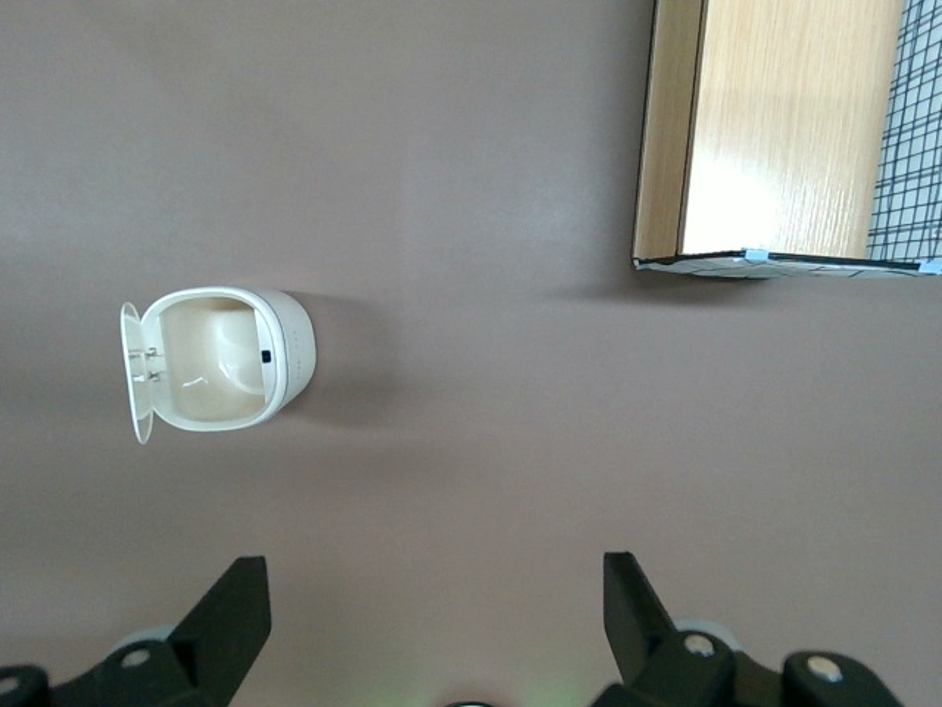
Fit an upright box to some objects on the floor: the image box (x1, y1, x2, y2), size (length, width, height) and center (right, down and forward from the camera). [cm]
1. white plastic trash bin: [121, 287, 316, 443], [12.8, 12.1, 18.1], [-22.6, 0.0, 55.7] cm

